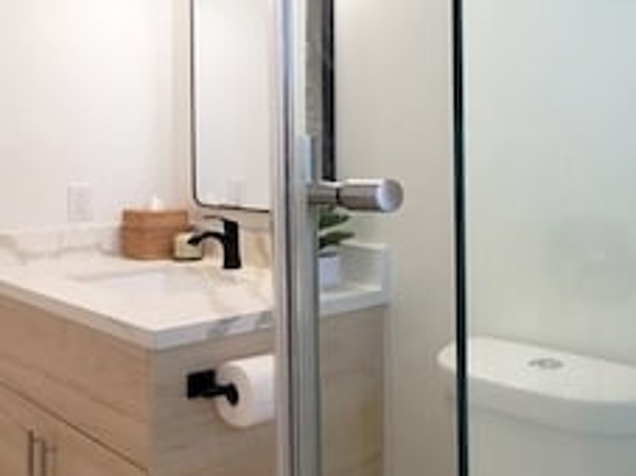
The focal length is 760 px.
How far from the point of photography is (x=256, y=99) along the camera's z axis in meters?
2.09

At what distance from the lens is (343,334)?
0.78m

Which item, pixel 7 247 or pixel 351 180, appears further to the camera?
pixel 7 247

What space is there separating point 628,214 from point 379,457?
39cm

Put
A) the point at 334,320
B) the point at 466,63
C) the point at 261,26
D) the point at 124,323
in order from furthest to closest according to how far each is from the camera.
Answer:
the point at 261,26, the point at 124,323, the point at 334,320, the point at 466,63

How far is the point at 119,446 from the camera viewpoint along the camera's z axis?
5.12ft

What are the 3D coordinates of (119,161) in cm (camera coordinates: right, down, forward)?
(-57, -24, 239)

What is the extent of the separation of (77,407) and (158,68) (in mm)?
1135

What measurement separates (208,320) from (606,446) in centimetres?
80

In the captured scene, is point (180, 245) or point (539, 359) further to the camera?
point (180, 245)

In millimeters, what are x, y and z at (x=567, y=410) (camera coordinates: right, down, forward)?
(299, 202, 882)

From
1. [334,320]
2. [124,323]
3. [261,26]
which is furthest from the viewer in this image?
[261,26]

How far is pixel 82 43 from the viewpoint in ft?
7.54

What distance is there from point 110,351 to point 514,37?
3.60ft

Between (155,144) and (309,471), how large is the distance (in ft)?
5.96

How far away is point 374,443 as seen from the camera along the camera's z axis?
0.79 m

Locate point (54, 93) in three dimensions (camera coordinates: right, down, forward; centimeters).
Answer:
(-72, -42, 227)

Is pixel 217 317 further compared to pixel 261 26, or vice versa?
pixel 261 26

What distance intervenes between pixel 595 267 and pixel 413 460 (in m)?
0.30

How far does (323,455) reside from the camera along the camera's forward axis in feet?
2.57

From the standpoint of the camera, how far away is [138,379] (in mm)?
1469

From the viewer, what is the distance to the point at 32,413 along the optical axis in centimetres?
192

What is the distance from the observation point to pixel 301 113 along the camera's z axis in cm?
74
